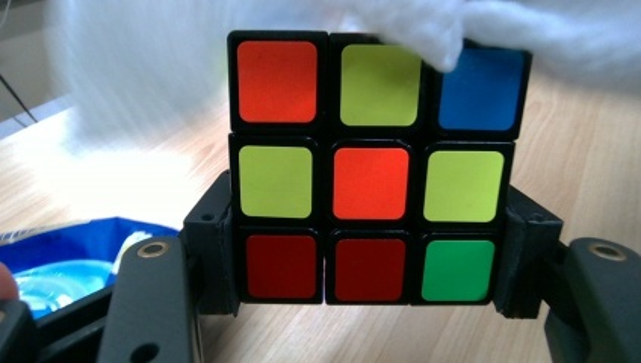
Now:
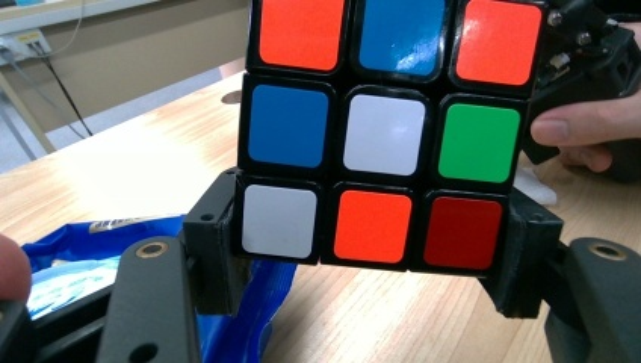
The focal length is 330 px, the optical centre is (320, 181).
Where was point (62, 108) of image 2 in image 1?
[6, 102]
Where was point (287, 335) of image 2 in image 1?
[216, 339]
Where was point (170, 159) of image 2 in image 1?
[103, 154]
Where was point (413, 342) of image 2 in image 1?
[345, 336]
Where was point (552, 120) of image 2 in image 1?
hidden
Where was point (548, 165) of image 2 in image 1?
hidden
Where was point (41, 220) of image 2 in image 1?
out of view
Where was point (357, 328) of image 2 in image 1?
[289, 326]
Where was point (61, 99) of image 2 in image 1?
[0, 89]
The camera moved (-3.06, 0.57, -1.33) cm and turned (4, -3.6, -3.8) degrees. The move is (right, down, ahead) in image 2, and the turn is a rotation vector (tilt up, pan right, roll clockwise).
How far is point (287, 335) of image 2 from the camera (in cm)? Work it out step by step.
Same point in image 1: (216, 339)
Lens distortion: small
With the camera's turn undone = (216, 339) rotated by (-4, 3.6, 3.8) degrees = (224, 358)
Parallax in x = 224 - 287 = -63 px
Pixels from centre = 224 - 320 = -96 px
Depth = (focal length × move right - pixels from centre × move ahead) / parallax = (330 × (-3.06) - (-96) × (-1.33)) / (-63) = (-1009.8 - 127.68) / (-63) = -1137.48 / (-63) = 18.1 cm
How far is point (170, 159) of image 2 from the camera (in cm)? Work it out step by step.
Same point in image 1: (103, 154)
Lens distortion: small
With the camera's turn undone = (103, 154) rotated by (-4, 3.6, 3.8) degrees = (134, 165)
Parallax in x = 134 - 170 = -36 px
Pixels from centre = 134 - 320 = -186 px
Depth = (focal length × move right - pixels from centre × move ahead) / parallax = (330 × (-3.06) - (-186) × (-1.33)) / (-36) = (-1009.8 - 247.38) / (-36) = -1257.18 / (-36) = 34.9 cm
